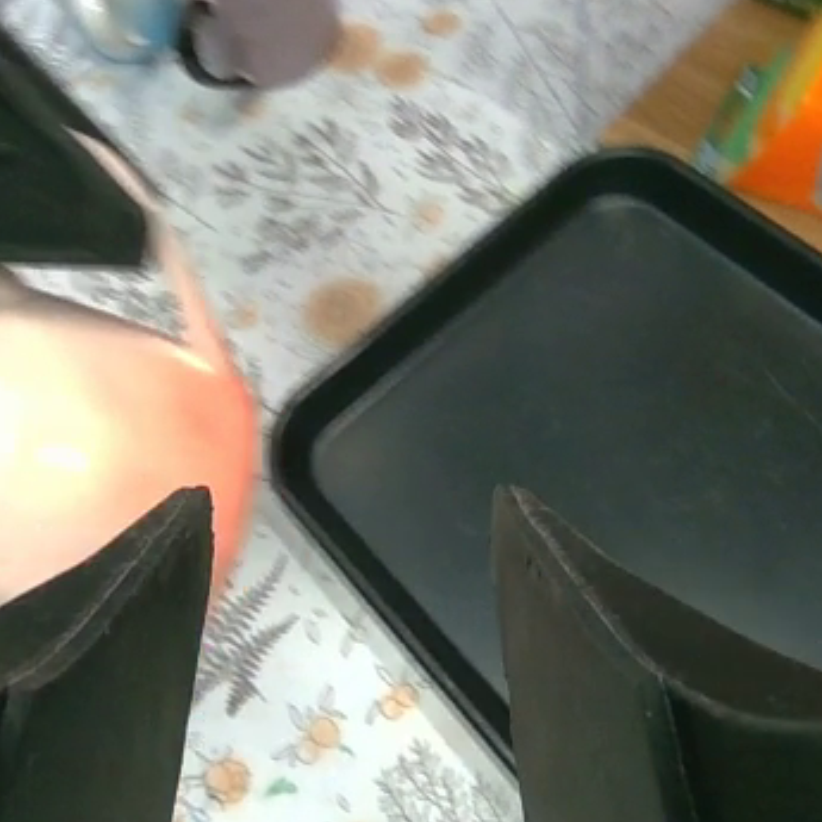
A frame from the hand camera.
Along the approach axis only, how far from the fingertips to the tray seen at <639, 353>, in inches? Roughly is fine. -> Approx. 8 in.
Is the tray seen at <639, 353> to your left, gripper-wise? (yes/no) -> No.
